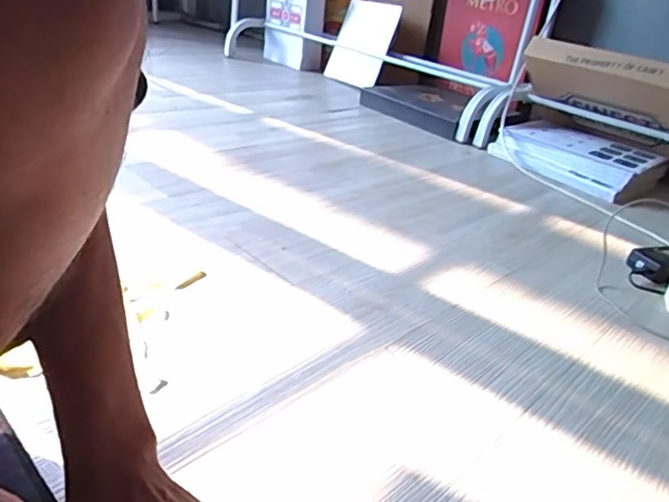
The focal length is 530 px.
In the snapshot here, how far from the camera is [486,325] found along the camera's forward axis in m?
0.664

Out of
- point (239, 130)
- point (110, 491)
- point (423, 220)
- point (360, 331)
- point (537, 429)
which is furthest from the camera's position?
point (239, 130)

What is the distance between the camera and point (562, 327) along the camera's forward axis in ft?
2.234

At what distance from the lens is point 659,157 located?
1173 mm

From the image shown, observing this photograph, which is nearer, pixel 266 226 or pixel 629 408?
pixel 629 408

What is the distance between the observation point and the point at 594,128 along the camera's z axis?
4.086 feet

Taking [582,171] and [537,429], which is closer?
[537,429]

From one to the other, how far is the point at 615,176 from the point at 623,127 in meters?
0.175

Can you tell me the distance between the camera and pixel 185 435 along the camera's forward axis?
1.527 feet

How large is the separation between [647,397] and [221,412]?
17.93 inches

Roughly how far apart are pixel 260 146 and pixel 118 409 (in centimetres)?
93.4

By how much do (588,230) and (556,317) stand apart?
30.8cm

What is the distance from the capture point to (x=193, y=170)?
111.1 centimetres

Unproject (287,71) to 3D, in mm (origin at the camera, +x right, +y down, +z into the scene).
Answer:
(-186, -714, 2127)

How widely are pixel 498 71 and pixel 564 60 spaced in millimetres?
380

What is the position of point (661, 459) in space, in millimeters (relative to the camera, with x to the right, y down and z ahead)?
(312, 199, 496)

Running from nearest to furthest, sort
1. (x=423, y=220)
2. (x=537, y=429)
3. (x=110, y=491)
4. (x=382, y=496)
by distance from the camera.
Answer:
(x=110, y=491) < (x=382, y=496) < (x=537, y=429) < (x=423, y=220)

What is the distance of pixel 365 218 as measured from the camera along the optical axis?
3.025 feet

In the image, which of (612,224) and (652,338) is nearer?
(652,338)

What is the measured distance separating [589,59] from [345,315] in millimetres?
833

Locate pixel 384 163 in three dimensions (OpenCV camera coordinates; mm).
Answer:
(111, -195, 1176)

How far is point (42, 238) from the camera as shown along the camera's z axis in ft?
0.570

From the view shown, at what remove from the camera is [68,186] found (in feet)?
0.533
